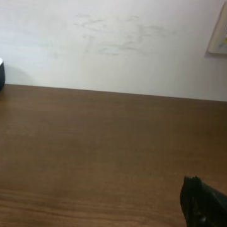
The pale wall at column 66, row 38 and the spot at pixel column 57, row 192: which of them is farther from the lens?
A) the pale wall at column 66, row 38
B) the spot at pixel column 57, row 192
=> A) the pale wall at column 66, row 38
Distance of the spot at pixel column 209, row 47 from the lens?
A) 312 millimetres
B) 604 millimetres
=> B) 604 millimetres
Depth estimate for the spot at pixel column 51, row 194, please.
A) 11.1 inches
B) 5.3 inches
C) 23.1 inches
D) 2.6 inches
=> A) 11.1 inches
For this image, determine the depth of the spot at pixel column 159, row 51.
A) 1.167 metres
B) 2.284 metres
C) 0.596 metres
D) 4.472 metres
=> C) 0.596 metres
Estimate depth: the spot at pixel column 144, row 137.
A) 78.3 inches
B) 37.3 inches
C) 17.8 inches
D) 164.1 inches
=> C) 17.8 inches
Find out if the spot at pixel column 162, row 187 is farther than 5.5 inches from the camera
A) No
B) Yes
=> B) Yes
